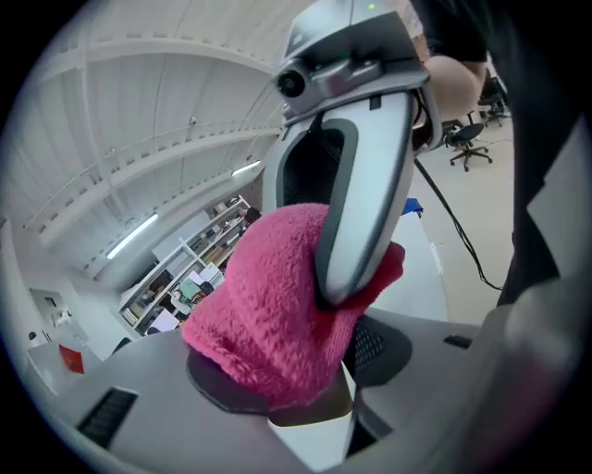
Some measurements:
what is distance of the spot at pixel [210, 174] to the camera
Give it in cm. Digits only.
321.0
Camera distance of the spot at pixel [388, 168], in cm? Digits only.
5.2
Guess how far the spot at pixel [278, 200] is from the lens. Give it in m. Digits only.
0.101
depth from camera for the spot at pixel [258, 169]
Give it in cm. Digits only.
491.0
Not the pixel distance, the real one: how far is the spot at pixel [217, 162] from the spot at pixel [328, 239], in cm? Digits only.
405.0
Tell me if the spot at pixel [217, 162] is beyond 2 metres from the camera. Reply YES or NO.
YES
